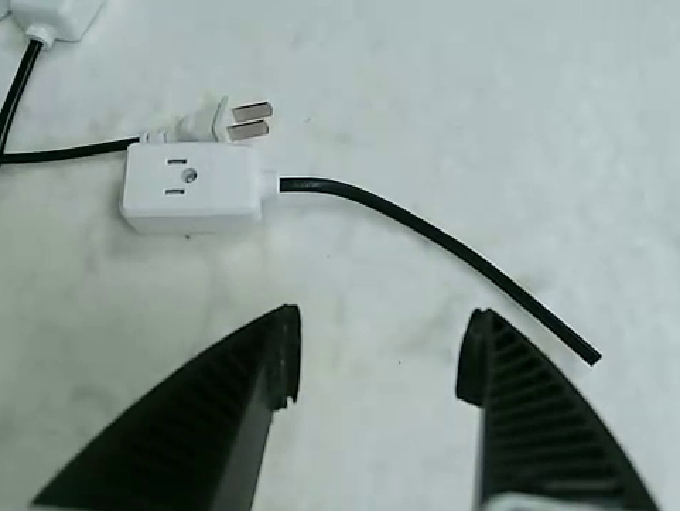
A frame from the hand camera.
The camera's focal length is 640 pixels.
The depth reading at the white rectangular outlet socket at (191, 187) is 22 centimeters.
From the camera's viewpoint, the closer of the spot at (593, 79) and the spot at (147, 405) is the spot at (147, 405).
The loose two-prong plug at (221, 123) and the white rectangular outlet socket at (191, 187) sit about 3 centimeters from each other.
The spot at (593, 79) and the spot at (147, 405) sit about 22 centimeters from each other.
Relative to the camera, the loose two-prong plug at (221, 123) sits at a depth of 24 centimeters.
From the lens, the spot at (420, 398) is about 21 centimeters away.
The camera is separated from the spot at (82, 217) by 24 centimeters.
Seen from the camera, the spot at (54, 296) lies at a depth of 23 centimeters.
